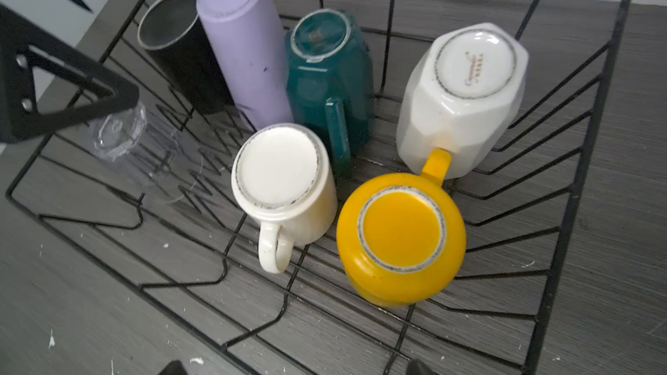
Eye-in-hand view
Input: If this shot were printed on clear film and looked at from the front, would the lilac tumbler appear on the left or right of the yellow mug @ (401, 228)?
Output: left
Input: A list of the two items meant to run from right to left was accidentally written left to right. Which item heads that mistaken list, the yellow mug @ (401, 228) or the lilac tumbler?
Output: the lilac tumbler
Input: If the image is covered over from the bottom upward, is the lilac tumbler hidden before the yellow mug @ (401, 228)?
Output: no
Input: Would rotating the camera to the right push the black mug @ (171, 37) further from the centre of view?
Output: yes
